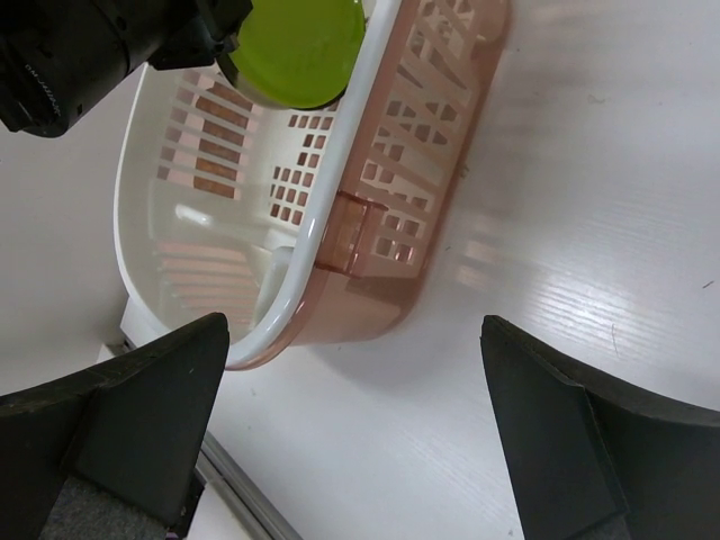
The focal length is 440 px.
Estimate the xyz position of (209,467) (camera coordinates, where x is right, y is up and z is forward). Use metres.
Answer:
(-0.194, -0.243, 0.530)

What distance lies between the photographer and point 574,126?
0.328 meters

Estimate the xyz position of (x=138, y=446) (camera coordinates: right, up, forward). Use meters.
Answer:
(-0.049, -0.038, 0.093)

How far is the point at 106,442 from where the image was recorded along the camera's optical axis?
8.2 cm

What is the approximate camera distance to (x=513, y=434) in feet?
0.373

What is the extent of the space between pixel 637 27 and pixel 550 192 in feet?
0.424

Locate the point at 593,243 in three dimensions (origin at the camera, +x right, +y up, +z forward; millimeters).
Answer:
(156, 16, 306)

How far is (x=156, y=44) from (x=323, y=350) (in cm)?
30.0

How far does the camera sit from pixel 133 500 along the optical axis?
0.091 meters

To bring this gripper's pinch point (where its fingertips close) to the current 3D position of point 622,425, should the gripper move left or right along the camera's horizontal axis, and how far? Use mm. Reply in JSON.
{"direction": "right", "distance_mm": 43}

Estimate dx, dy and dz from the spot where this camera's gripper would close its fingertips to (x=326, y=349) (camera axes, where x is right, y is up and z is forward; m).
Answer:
(-0.038, -0.064, 0.297)

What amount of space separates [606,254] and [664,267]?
3.4 centimetres

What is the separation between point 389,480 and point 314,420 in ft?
0.335

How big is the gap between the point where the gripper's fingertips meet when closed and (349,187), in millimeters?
121

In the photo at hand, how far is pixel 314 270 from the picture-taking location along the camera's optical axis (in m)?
0.250

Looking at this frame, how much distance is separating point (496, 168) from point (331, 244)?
0.183m

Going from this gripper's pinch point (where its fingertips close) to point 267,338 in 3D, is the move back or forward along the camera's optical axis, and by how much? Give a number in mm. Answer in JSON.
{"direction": "forward", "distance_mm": 107}

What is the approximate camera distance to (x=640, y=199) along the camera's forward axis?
29.2 centimetres

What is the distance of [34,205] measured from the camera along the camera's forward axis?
64.8 cm

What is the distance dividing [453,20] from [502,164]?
0.117 meters

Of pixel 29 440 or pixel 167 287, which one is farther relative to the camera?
pixel 167 287

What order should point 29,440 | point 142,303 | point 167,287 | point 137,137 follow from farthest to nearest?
point 137,137 → point 167,287 → point 142,303 → point 29,440

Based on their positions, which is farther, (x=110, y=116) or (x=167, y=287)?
(x=110, y=116)

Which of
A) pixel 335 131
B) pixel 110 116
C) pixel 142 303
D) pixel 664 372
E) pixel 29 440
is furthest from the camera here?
pixel 110 116

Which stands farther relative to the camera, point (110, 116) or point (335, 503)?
point (110, 116)

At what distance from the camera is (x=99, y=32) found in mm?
209

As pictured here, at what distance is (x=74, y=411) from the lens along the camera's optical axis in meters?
0.073
